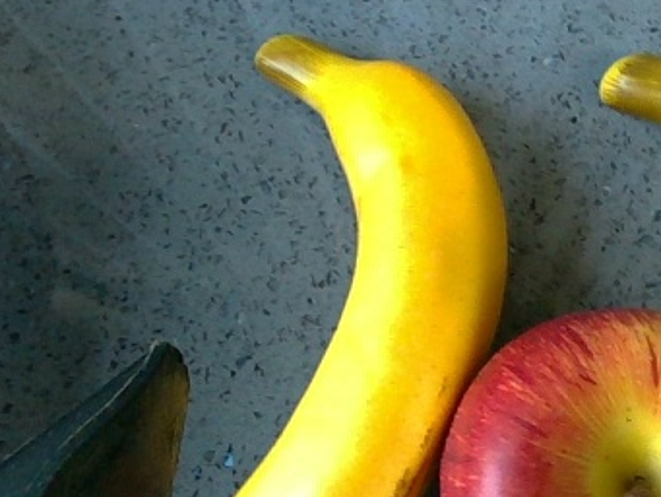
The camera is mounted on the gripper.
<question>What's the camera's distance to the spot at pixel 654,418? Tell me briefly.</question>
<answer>Around 134 mm.</answer>
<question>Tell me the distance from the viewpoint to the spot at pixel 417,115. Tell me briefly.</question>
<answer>I'd estimate 192 mm.</answer>
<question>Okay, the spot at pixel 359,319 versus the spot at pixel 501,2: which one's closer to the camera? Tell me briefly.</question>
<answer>It looks like the spot at pixel 359,319 is nearer.</answer>
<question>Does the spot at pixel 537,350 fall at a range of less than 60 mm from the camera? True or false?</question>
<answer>false</answer>
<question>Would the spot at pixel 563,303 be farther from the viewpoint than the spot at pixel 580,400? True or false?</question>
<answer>true</answer>
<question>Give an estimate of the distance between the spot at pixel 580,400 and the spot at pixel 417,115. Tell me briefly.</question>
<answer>Approximately 85 mm.</answer>
